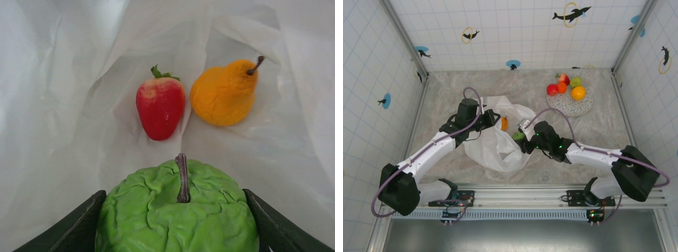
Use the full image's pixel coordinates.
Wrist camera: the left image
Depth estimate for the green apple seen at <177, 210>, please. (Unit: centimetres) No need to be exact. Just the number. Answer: 7
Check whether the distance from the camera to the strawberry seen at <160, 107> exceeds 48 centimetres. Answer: no
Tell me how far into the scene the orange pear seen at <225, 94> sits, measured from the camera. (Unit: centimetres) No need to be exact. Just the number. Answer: 20
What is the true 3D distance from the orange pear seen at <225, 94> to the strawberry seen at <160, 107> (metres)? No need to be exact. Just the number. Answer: 0.07
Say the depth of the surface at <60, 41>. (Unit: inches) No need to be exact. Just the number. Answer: 15
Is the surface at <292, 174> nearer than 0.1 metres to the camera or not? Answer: no
